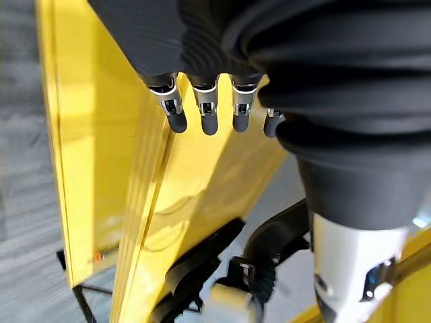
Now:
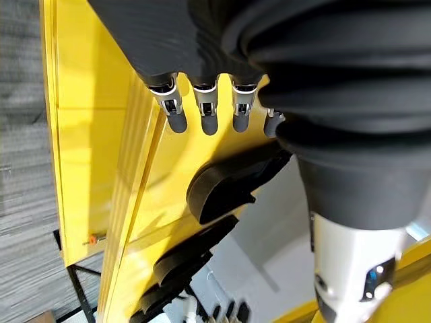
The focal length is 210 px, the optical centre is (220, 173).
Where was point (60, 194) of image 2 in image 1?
[64, 209]
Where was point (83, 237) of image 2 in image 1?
[88, 254]
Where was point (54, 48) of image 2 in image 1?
[55, 67]
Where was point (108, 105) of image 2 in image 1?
[109, 119]
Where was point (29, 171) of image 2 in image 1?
[30, 191]
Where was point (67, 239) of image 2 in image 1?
[72, 257]
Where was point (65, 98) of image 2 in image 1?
[67, 115]
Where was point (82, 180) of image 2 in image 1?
[85, 196]
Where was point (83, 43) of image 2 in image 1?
[83, 60]
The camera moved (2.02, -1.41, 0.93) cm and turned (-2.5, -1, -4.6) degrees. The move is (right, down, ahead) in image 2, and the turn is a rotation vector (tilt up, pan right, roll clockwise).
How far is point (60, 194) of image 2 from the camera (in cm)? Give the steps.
In image 1: (64, 209)
Lens distortion: small
Corrected for the turn = (64, 209) rotated by (2.5, 1, 4.6) degrees = (68, 187)
Shift in x = 68 - 60 = 8 px, too small to triangulate
Estimated depth ~ 67.7 cm
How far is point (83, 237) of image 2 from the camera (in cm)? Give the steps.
In image 1: (88, 254)
Lens distortion: small
Corrected for the turn = (88, 254) rotated by (2.5, 1, 4.6) degrees = (89, 232)
Shift in x = 89 - 83 = 6 px, too small to triangulate
Estimated depth ~ 88.5 cm
